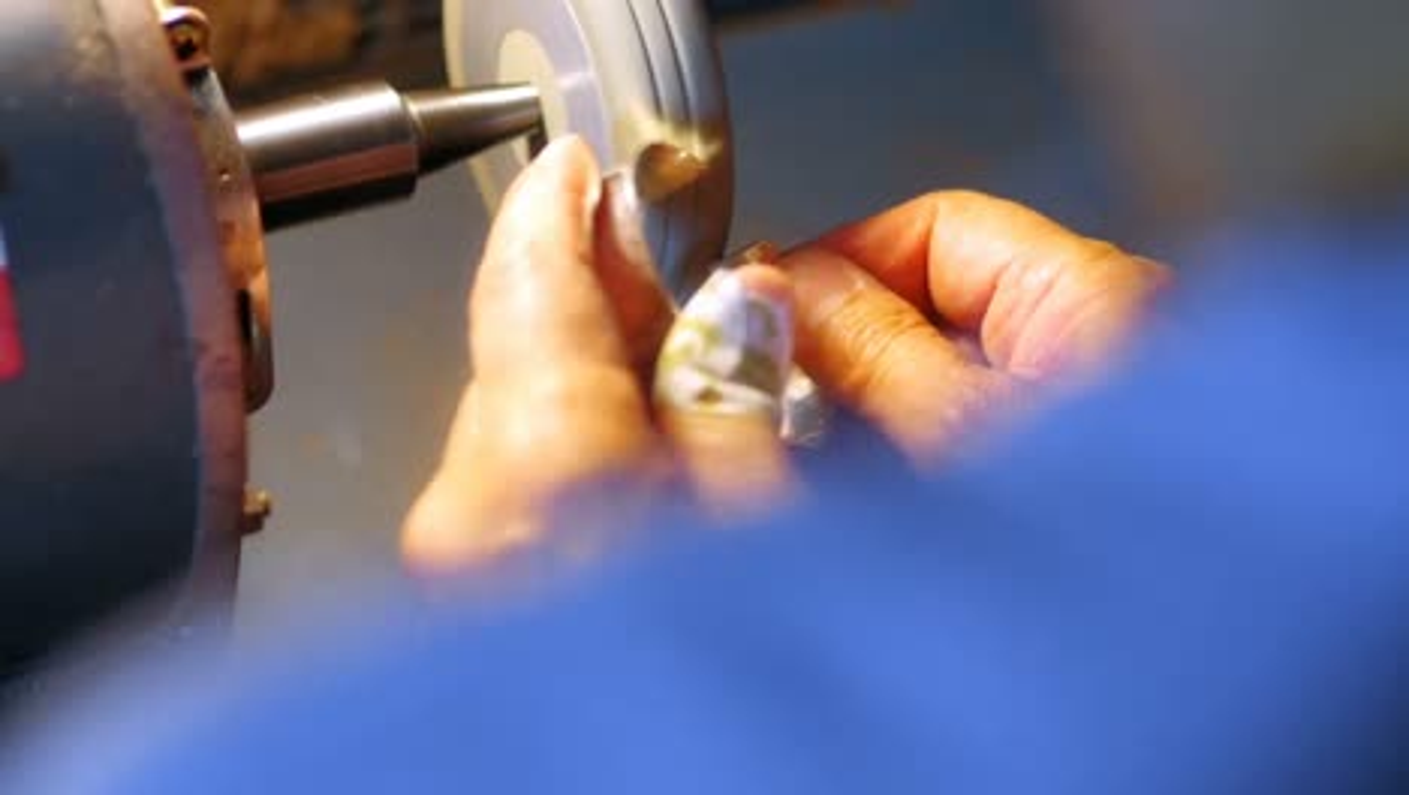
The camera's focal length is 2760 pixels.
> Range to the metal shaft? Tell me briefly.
The scene depth at the metal shaft is 0.611 m.
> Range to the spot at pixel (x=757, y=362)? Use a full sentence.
The scene depth at the spot at pixel (x=757, y=362) is 0.560 m.
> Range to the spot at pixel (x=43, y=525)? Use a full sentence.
The scene depth at the spot at pixel (x=43, y=525) is 0.546 m.
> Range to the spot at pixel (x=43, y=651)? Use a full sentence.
The scene depth at the spot at pixel (x=43, y=651) is 0.581 m.
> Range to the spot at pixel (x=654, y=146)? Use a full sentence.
The scene depth at the spot at pixel (x=654, y=146) is 0.628 m.
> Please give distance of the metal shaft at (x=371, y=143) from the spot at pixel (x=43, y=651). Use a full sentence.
The distance from the metal shaft at (x=371, y=143) to the spot at pixel (x=43, y=651) is 0.131 m.
